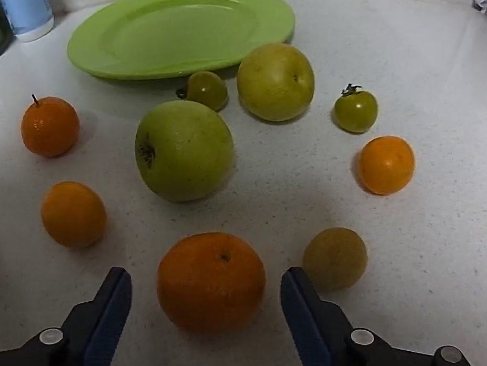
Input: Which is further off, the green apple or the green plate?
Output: That's the green plate.
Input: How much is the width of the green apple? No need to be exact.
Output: Something like 2 inches.
